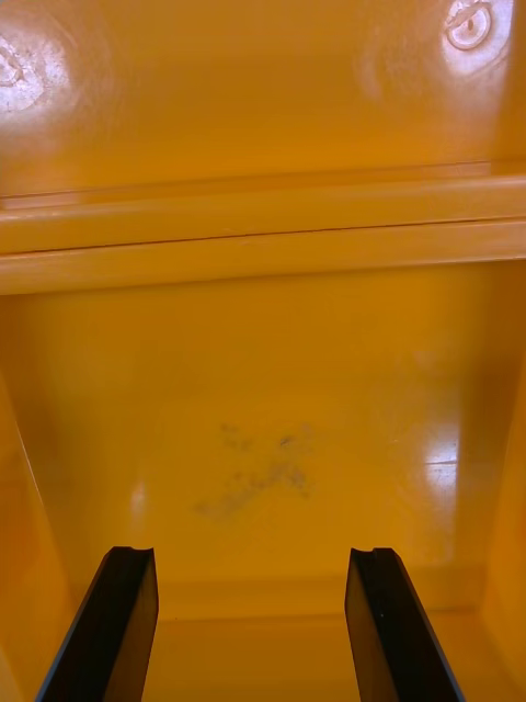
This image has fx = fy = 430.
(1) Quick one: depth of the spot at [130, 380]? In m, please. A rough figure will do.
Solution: 0.25
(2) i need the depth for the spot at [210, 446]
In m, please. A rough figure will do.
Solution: 0.26
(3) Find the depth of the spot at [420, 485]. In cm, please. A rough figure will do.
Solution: 28
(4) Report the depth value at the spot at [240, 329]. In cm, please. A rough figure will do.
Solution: 24
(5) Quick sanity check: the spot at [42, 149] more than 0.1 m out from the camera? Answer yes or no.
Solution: yes
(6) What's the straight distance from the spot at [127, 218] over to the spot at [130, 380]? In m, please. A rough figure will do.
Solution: 0.12
